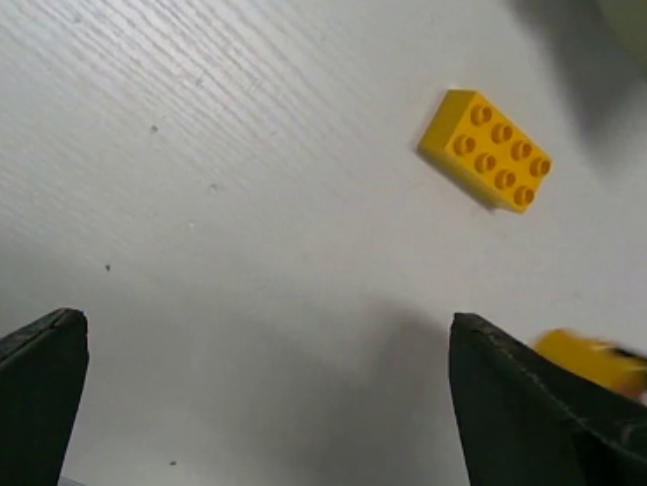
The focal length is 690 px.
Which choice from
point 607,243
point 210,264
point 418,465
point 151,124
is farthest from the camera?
point 607,243

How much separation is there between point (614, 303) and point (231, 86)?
0.933 feet

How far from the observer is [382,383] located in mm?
349

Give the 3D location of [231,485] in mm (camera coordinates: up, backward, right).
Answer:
(-113, -318, -43)

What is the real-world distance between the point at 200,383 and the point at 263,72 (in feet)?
0.443

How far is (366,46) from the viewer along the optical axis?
11.83 inches

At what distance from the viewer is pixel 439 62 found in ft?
1.056

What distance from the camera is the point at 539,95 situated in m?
0.358

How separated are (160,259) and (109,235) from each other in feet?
0.076

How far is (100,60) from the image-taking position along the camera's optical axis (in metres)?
0.246

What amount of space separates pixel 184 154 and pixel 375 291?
4.61 inches

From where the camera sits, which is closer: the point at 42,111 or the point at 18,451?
the point at 18,451

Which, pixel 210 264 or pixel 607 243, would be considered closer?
pixel 210 264

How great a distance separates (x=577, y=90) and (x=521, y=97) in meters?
0.041

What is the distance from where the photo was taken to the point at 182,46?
26.0 centimetres

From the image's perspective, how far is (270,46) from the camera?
0.911 feet

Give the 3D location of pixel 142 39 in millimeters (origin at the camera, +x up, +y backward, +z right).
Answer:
(75, -251, -67)

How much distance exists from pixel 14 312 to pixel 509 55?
0.837 ft

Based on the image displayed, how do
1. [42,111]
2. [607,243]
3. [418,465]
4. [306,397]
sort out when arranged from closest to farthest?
[42,111], [306,397], [418,465], [607,243]

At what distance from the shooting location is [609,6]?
0.326m

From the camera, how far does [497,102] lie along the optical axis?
0.345 m

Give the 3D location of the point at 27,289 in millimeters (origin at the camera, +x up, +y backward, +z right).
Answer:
(-17, -250, -111)
